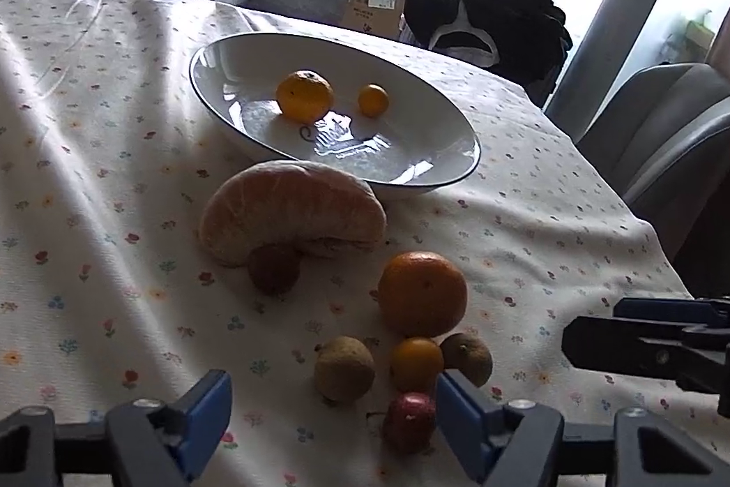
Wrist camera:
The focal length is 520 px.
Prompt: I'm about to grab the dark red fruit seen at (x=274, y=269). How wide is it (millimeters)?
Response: Close to 26 mm.

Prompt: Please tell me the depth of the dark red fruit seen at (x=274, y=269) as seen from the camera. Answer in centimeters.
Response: It's about 24.1 cm away.

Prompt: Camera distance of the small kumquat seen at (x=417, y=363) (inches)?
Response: I'd say 8.7 in.

